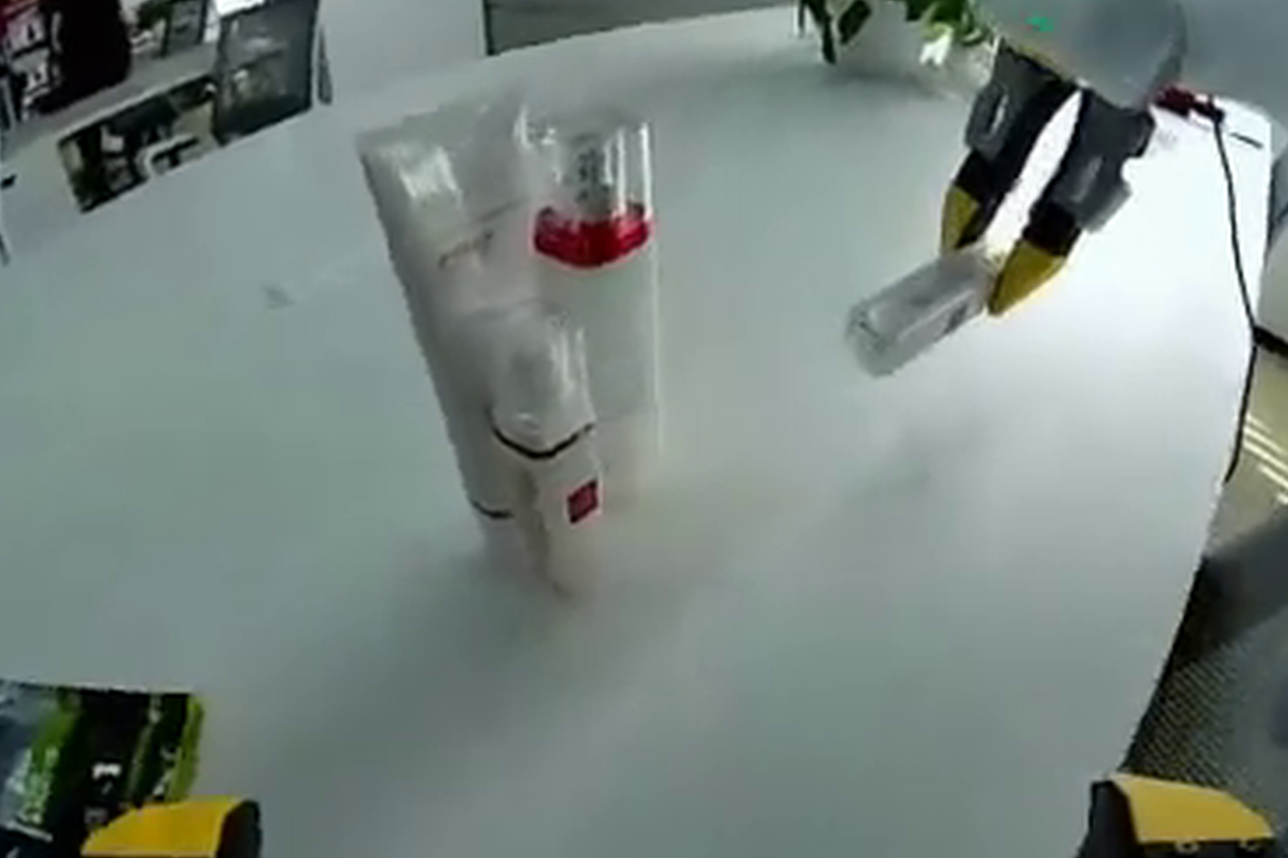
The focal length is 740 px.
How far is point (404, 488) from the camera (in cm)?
34.0
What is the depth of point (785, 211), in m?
0.56
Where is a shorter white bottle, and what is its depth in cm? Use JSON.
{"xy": [540, 386], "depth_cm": 22.8}
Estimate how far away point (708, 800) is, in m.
0.23
